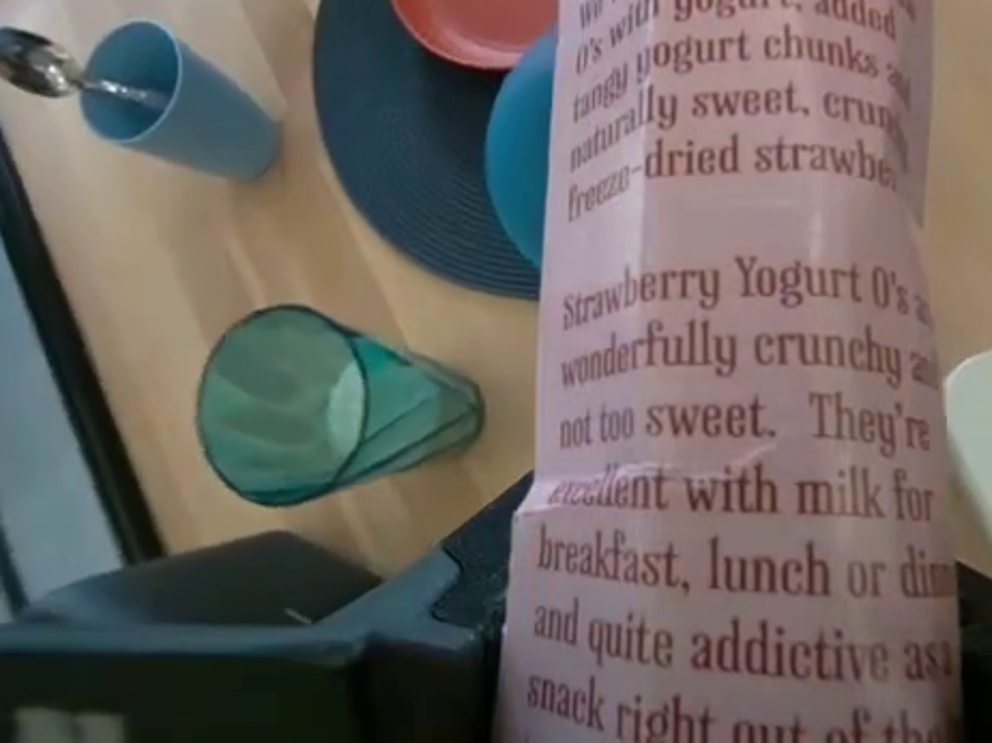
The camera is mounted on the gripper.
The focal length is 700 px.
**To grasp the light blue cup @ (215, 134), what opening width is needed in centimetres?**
About 6.5 centimeters

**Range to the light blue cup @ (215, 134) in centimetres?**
About 44.7 centimeters

